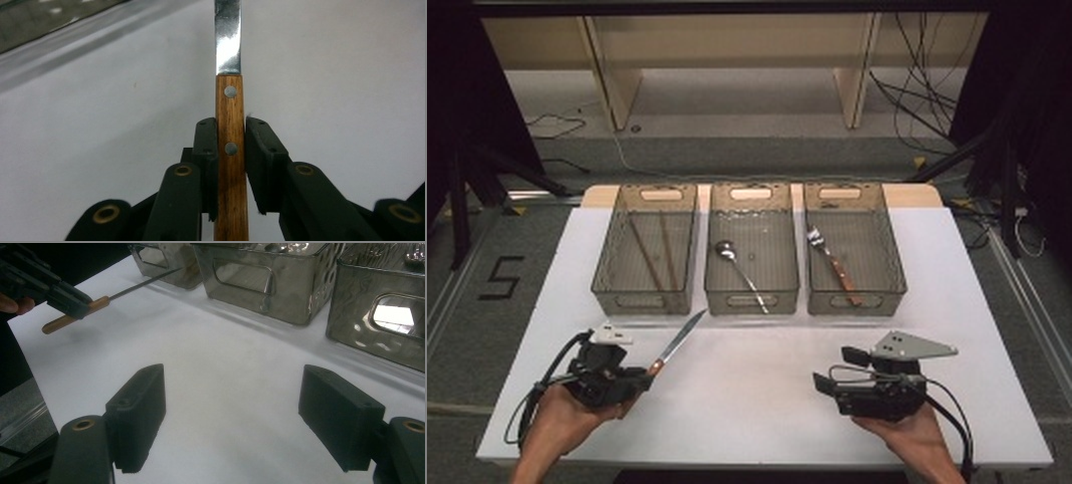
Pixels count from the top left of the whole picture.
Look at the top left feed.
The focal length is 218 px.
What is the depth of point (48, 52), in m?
0.149
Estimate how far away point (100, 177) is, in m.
0.131
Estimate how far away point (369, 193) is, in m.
0.150
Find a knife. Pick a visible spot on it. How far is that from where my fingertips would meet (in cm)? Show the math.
Where the fingertips would meet: at (232, 133), depth ≈ 11.2 cm
Knife: at (230, 116), depth ≈ 9.0 cm
Forward = object depth − fingertip depth = 9.0 − 11.2 = -2.2 cm
Right of the fingertips ≈ -0.3 cm
Down from the fingertips ≈ -0.8 cm
Total distance = √(forward² + right² + down²) = √((-2.2)² + (-0.3)² + (-0.8)²) = 2.4 cm
